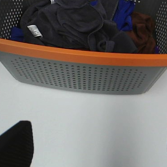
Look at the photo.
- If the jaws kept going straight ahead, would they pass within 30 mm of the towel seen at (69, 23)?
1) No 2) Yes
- 1)
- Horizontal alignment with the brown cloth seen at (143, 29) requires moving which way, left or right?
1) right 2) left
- 1)
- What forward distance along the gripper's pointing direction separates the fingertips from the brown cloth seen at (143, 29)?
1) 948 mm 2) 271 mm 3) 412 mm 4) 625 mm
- 3)
